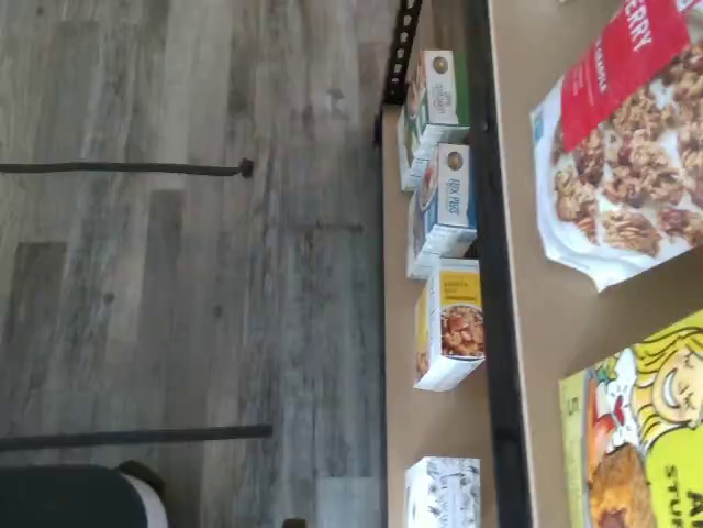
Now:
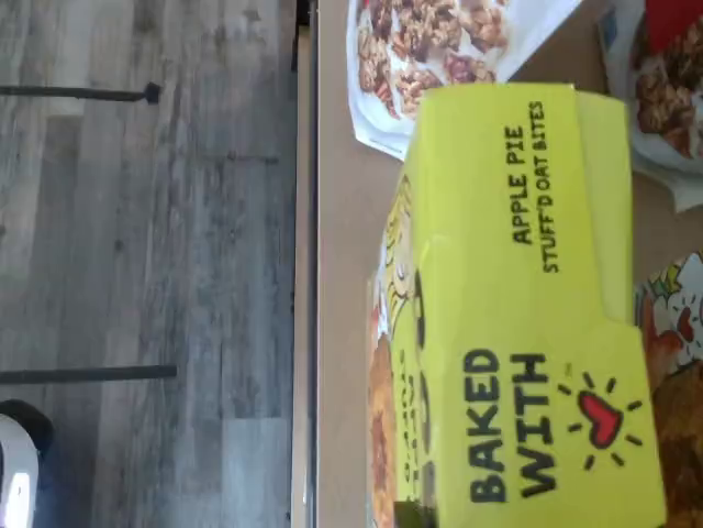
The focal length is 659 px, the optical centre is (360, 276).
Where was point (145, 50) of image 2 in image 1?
[239, 128]
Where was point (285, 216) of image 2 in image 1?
[370, 281]
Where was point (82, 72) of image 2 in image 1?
[183, 149]
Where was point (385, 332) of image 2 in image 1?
[631, 443]
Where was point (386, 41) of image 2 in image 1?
[595, 186]
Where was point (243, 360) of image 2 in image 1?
[335, 420]
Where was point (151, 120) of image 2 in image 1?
[246, 193]
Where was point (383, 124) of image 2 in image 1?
[579, 248]
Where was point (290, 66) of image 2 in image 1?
[372, 139]
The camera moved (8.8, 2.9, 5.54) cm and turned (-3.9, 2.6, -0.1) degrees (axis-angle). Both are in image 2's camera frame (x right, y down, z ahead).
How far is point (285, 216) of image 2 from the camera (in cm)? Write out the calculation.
Match in image 1: (370, 281)
Lens distortion: small
Without the rotation = (370, 281) rotated by (3.9, -2.6, 0.1) degrees = (340, 236)
Shift in x = 340 − 285 = 55 px
Pixels from centre = 340 − 360 = -20 px
Depth = (focal length × move right − pixels from centre × move ahead) / shift = (659 × 8.8 − (-20) × 5.54) / 55 = (5799.2 − (-110.8)) / 55 = 5910 / 55 = 107.5 cm
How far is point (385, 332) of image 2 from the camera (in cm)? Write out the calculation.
Match in image 1: (631, 443)
Lens distortion: small
Without the rotation = (631, 443) rotated by (3.9, -2.6, 0.1) degrees = (593, 394)
Shift in x = 593 − 385 = 208 px
Pixels from centre = 593 − 360 = 233 px
Depth = (focal length × move right − pixels from centre × move ahead) / shift = (659 × 8.8 − 233 × 5.54) / 208 = (5799.2 − 1290.82) / 208 = 4508.38 / 208 = 21.7 cm
